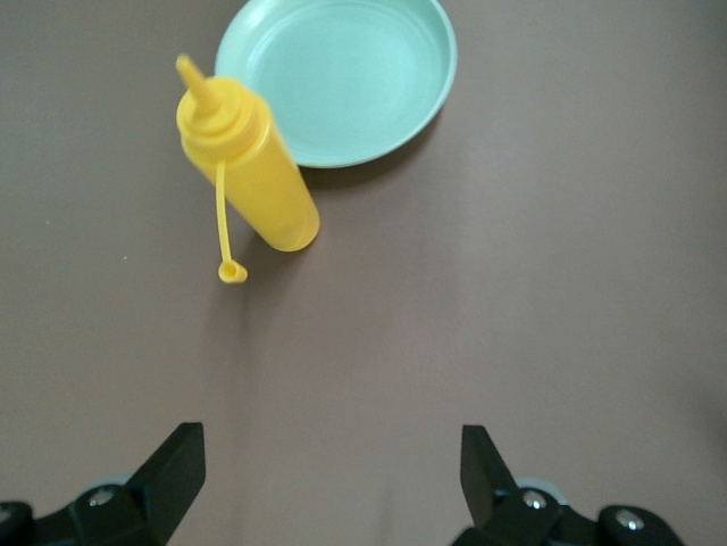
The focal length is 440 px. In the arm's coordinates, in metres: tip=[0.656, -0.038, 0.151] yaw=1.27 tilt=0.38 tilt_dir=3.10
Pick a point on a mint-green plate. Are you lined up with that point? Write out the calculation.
Mint-green plate: pixel (352, 74)
Going straight down, the gripper lands at: (371, 412)
Error right in the picture ≈ -0.012 m
Error up in the picture ≈ 0.277 m
Picture right, in the arm's axes = (cos(yaw), sin(yaw)) = (cos(1.27), sin(1.27)) = (0.296, 0.955)
Picture up, in the arm's axes = (-sin(yaw), cos(yaw)) = (-0.955, 0.296)
Move = error right · picture right + error up · picture up = -0.012 · (0.296, 0.955) + 0.277 · (-0.955, 0.296) = (-0.268, 0.071) m
Target = tip + move = (0.656, -0.038) + (-0.268, 0.071) = (0.388, 0.033) m
Length of the move = √((-0.268)² + 0.071²) = 0.277 m
Lined up (within 0.02 m)? 0.277 ≥ 0.02, so no
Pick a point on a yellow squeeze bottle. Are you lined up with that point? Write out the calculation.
Yellow squeeze bottle: pixel (233, 142)
Going straight down, the gripper lands at: (371, 412)
Error right in the picture ≈ -0.050 m
Error up in the picture ≈ 0.129 m
Picture right, in the arm's axes = (cos(yaw), sin(yaw)) = (cos(1.27), sin(1.27)) = (0.296, 0.955)
Picture up, in the arm's axes = (-sin(yaw), cos(yaw)) = (-0.955, 0.296)
Move = error right · picture right + error up · picture up = -0.050 · (0.296, 0.955) + 0.129 · (-0.955, 0.296) = (-0.138, -0.010) m
Target = tip + move = (0.656, -0.038) + (-0.138, -0.010) = (0.518, -0.048) m
Length of the move = √((-0.138)² + (-0.010)²) = 0.138 m
Lined up (within 0.02 m)? 0.138 ≥ 0.02, so no
